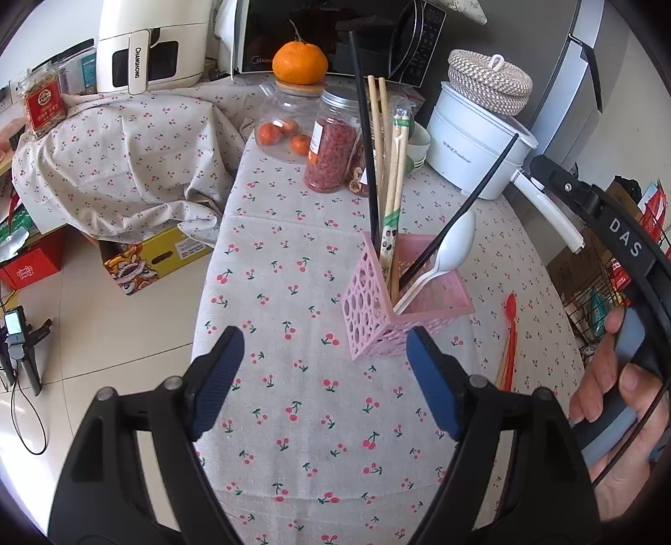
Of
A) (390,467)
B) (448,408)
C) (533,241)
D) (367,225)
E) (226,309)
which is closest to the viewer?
(448,408)

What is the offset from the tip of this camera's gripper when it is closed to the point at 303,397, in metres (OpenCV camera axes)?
(-0.018, 0.081, 0.072)

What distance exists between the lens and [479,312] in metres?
0.293

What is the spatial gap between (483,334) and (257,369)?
0.268m

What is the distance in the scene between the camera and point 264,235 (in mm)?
295

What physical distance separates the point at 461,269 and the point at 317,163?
0.250 meters

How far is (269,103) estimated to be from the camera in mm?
345

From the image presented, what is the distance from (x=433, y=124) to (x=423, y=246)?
0.364m

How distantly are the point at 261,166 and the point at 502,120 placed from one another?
417 mm

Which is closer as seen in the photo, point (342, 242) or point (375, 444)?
point (375, 444)

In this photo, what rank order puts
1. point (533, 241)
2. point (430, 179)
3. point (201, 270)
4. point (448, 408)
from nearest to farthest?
point (448, 408) < point (430, 179) < point (201, 270) < point (533, 241)

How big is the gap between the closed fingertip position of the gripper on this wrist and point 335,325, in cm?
12.3

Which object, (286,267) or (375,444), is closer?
(375,444)

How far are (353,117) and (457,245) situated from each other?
20.4 cm

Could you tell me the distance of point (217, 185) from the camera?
484 mm

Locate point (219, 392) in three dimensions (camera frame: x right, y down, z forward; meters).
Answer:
(-0.038, 0.047, 0.080)

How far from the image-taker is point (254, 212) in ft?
1.029

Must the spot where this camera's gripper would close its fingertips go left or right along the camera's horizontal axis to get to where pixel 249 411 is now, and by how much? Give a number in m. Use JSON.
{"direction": "left", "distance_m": 0.062}

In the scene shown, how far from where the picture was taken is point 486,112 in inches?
12.27

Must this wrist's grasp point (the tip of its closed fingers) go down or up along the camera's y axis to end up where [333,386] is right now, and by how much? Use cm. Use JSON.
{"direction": "down", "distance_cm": 7.5}

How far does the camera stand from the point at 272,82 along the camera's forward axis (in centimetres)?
37.6

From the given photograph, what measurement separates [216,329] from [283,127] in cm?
31.1

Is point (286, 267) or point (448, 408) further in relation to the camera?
point (286, 267)

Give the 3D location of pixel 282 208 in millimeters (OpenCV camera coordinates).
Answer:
(-55, -72, 328)

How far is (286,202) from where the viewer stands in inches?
13.19

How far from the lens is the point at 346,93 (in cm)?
26.2

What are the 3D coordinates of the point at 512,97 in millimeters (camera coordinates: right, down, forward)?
(319, -282, 279)
